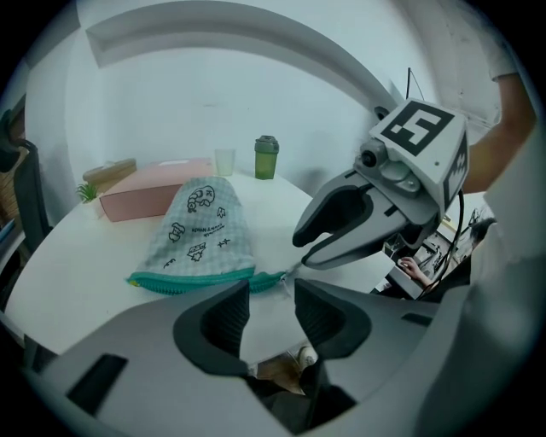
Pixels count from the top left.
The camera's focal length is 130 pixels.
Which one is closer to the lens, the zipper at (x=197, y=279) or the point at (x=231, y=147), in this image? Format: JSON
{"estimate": "zipper at (x=197, y=279)"}

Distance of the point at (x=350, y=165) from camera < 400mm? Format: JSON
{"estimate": false}

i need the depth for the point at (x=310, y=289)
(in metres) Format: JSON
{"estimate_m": 0.079}

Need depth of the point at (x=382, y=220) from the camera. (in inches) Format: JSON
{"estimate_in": 3.3}

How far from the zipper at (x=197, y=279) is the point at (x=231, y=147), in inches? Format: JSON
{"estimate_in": 24.0}

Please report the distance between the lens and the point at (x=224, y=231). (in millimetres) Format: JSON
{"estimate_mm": 165}

